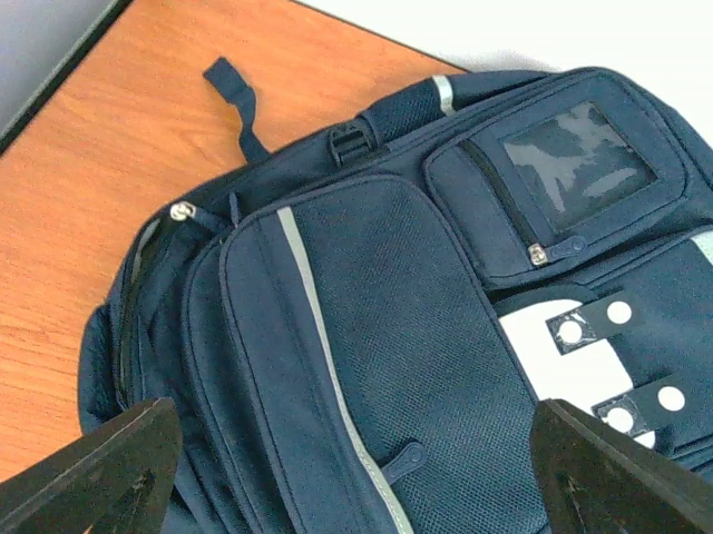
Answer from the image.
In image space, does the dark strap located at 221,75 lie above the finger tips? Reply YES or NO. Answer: YES
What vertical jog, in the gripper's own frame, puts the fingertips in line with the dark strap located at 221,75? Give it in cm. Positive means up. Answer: +6.7
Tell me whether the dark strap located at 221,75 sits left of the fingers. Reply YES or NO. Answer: YES
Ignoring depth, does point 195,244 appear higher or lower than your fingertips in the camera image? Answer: higher
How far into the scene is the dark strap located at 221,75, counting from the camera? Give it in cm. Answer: 38.3
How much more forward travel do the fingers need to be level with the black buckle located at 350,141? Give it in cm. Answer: 26.9
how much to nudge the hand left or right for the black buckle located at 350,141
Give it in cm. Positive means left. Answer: +0.4
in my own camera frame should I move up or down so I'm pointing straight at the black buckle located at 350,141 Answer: up
